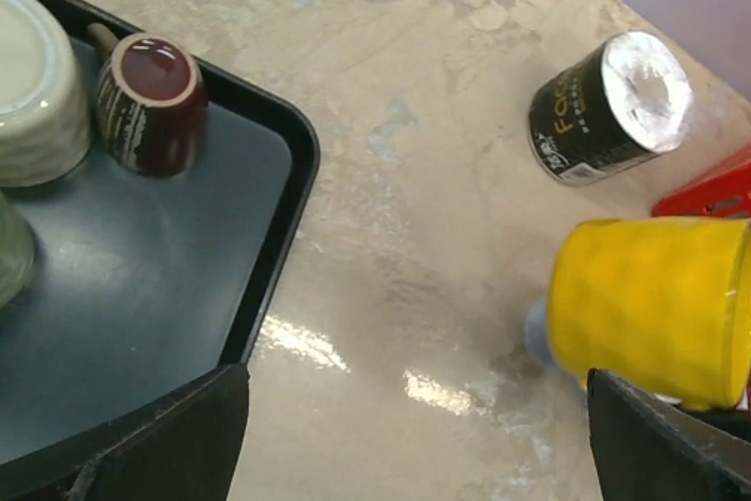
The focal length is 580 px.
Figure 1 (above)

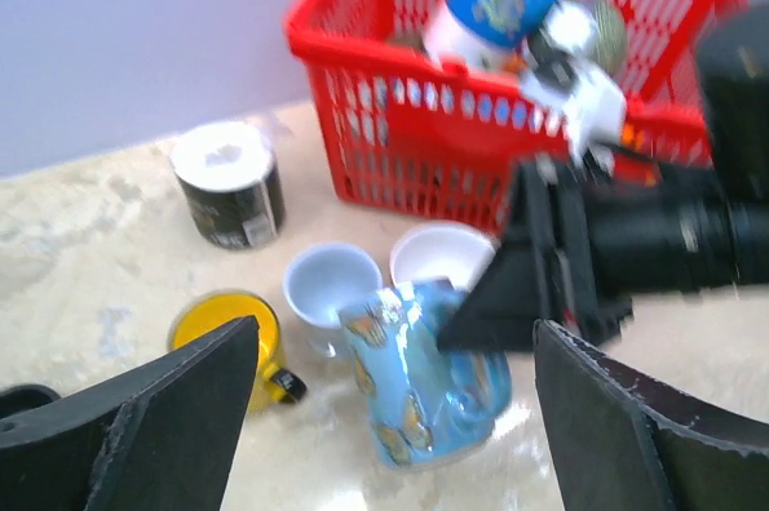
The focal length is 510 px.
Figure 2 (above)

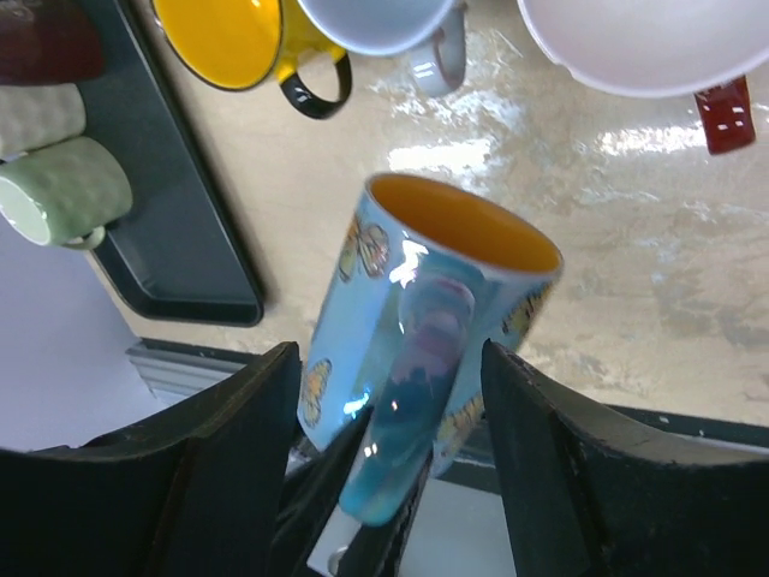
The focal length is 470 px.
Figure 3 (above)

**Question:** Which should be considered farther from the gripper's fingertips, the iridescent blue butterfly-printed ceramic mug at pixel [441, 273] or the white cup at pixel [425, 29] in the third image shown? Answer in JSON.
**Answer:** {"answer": "white cup"}

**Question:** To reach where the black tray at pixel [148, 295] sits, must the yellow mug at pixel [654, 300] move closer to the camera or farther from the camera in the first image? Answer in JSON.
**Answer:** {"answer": "farther"}

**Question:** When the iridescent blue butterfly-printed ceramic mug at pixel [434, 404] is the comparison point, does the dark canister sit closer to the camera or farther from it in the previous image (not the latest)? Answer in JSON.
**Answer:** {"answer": "farther"}

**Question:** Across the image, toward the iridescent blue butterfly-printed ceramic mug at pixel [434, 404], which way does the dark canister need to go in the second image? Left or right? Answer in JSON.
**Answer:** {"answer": "right"}

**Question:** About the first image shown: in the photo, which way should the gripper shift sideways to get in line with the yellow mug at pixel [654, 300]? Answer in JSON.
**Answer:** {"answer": "right"}

